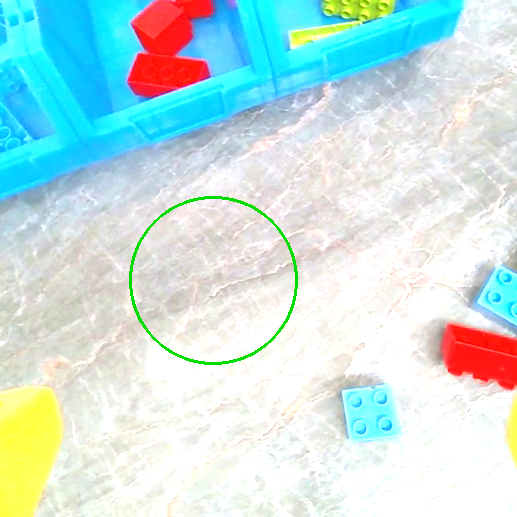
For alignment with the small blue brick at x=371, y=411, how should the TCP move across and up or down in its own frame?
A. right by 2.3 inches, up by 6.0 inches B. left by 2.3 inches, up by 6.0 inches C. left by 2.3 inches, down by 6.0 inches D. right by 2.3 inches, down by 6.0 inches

D. right by 2.3 inches, down by 6.0 inches

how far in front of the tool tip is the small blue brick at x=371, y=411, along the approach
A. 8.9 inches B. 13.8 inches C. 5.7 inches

C. 5.7 inches

